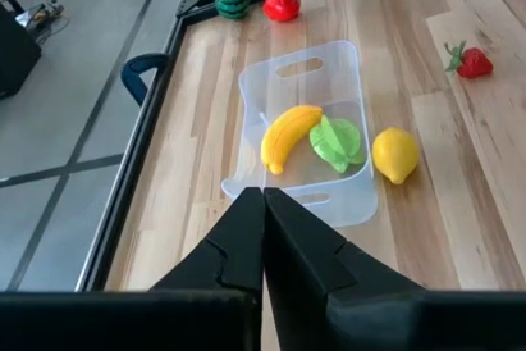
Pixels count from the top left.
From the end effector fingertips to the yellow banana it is 35.9 cm.
